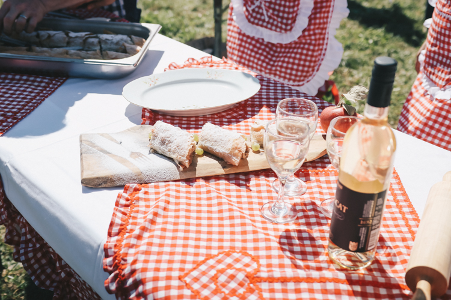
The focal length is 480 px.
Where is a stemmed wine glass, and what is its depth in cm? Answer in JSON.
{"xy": [284, 161], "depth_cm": 69.2}
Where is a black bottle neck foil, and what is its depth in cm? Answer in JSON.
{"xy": [382, 81], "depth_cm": 54.9}
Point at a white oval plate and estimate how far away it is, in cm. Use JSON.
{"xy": [192, 91], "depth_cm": 109.5}
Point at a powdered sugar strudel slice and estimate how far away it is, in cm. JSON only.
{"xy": [223, 143], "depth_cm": 84.5}
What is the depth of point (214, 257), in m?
0.68
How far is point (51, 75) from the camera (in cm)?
119.5
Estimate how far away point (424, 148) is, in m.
0.90
